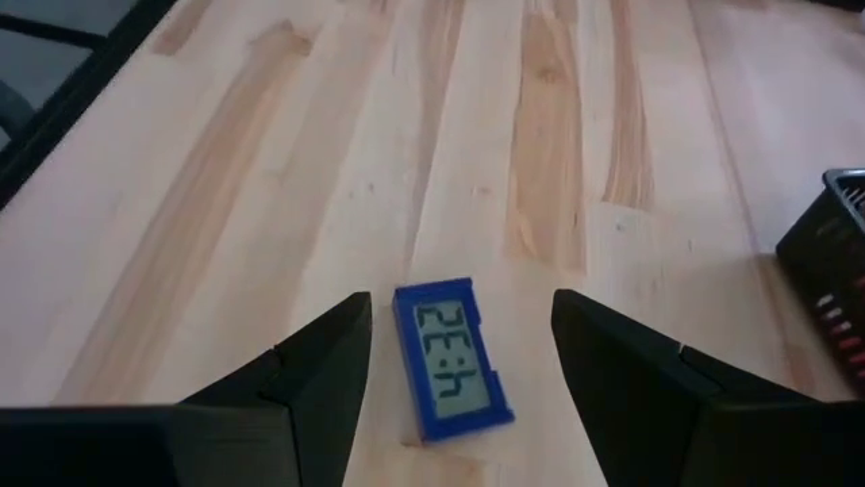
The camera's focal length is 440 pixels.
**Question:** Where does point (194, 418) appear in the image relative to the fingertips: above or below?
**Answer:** below

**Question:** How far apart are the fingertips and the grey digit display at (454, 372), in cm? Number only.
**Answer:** 7.3

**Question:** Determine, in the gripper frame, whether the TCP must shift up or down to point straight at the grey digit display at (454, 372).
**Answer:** down

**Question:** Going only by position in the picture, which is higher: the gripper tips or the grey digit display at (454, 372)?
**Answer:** the gripper tips

